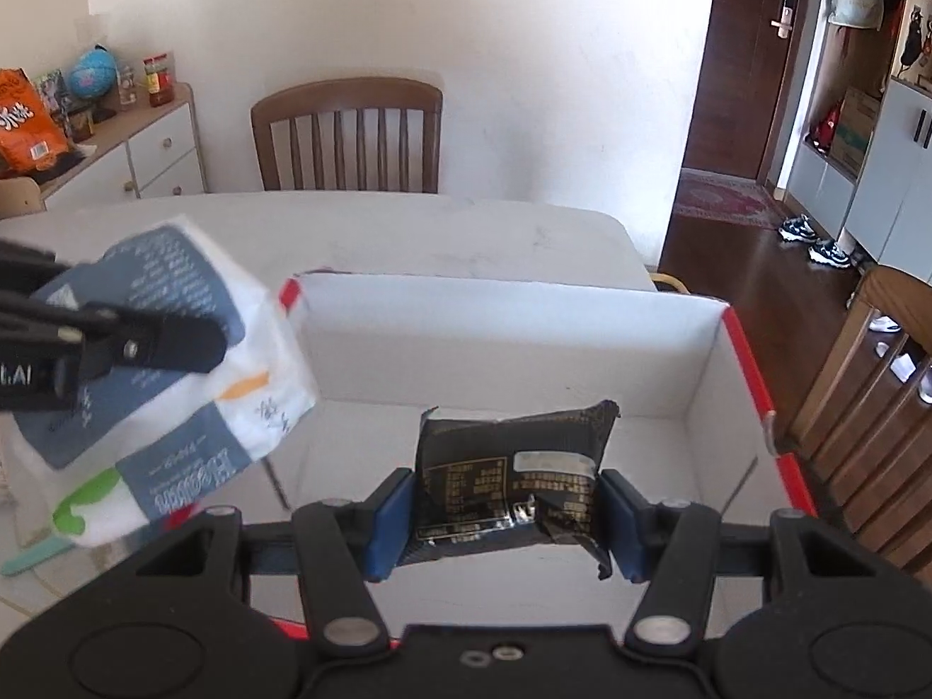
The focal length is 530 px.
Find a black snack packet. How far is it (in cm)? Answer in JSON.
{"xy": [503, 484], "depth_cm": 12.6}
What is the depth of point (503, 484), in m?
0.13
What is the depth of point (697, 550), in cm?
7.6
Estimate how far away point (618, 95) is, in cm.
111.8
